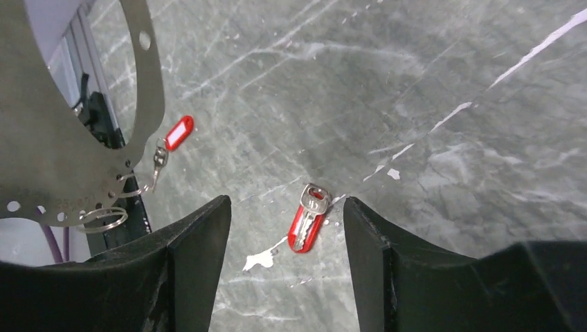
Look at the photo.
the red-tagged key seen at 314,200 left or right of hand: right
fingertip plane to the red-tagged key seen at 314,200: 4.3 cm
